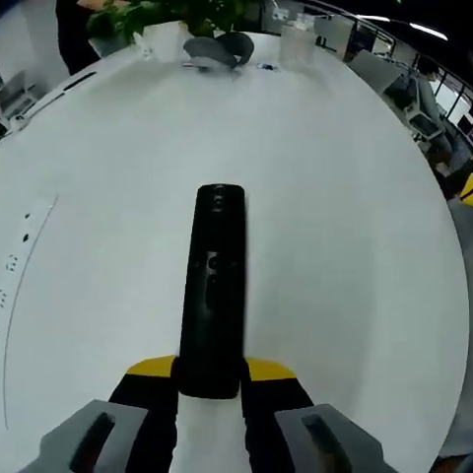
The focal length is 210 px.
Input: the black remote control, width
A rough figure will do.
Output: about 0.04 m
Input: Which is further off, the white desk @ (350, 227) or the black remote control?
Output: the white desk
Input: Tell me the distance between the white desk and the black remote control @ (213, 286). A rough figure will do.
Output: about 0.14 m
